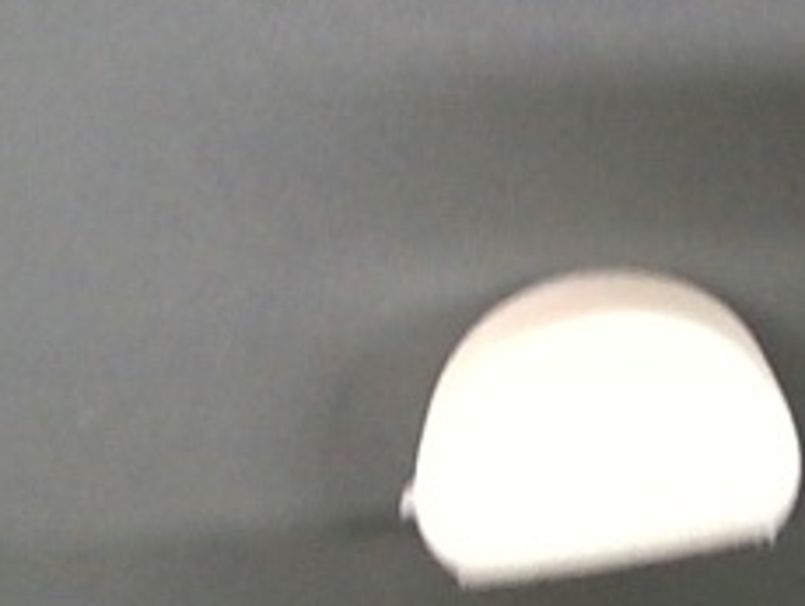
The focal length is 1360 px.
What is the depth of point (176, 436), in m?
0.251
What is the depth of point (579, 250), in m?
0.244
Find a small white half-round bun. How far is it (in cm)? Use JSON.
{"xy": [610, 425], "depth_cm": 23.2}
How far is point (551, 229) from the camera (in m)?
0.243
